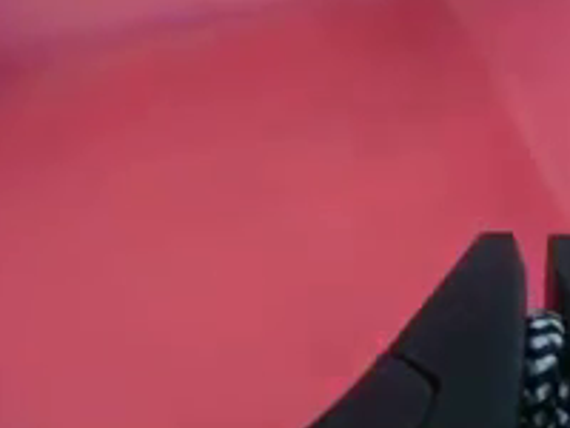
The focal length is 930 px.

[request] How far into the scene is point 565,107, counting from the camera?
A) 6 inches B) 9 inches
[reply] B
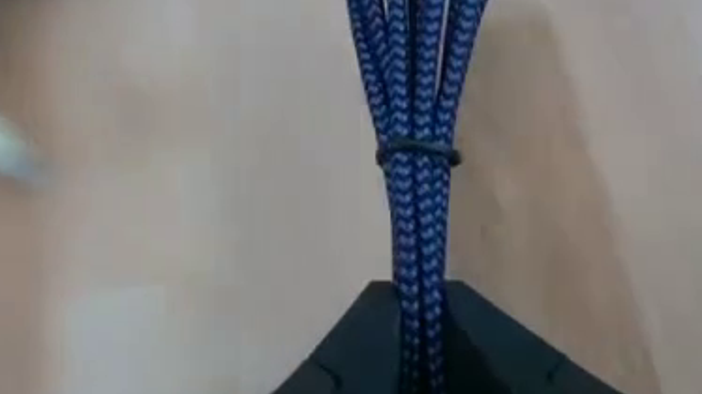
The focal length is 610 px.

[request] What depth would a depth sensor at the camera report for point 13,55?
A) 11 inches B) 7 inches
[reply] B
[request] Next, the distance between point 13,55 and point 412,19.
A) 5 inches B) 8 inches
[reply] A
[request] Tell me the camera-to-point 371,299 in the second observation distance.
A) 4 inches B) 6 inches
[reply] A
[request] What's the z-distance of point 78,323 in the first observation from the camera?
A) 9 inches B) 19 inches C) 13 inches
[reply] A
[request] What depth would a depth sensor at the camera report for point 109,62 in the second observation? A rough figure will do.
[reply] 7 inches
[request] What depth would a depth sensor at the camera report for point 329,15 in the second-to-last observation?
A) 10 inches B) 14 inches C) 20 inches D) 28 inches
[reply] A
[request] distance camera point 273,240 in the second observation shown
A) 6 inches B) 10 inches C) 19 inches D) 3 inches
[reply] A
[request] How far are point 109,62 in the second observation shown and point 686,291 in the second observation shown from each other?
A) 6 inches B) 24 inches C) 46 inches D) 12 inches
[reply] A
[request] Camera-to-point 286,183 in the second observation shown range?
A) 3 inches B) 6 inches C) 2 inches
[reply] B
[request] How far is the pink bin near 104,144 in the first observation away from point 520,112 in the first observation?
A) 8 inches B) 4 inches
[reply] B
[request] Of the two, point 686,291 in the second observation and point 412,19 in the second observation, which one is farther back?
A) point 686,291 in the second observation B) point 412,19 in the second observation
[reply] A
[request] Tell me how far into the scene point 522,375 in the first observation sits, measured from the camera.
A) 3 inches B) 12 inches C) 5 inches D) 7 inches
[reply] A
